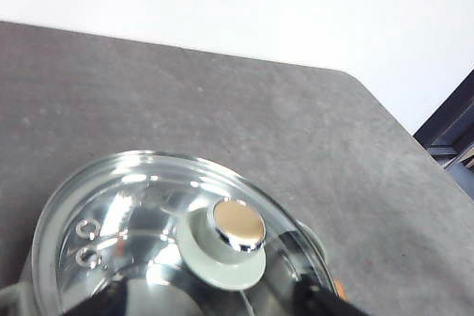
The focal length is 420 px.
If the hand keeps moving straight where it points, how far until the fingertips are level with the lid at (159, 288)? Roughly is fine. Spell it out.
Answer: twenty-three centimetres
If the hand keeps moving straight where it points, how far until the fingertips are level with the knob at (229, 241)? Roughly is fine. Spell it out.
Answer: thirteen centimetres
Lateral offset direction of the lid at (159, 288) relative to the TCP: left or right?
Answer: left
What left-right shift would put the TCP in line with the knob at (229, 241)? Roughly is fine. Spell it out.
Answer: right: one centimetre
